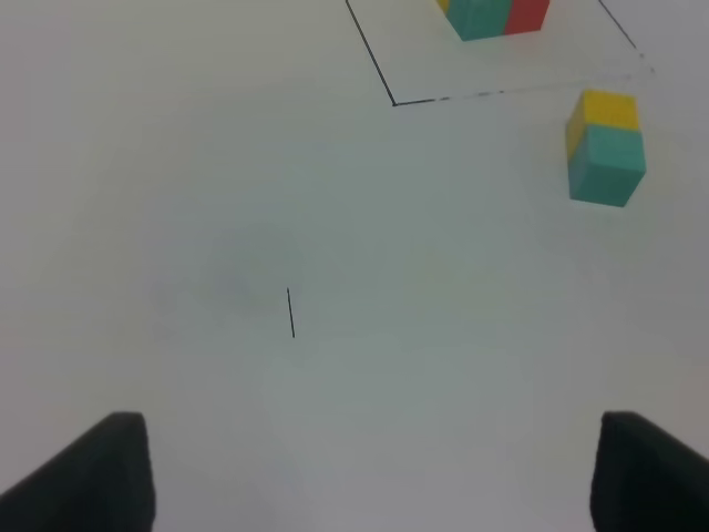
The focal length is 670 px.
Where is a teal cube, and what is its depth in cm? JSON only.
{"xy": [606, 165], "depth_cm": 46.3}
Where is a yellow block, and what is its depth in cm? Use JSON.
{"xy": [599, 108], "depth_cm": 49.4}
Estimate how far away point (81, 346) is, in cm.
39.3
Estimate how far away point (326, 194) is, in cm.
47.7
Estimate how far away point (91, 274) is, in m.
0.423
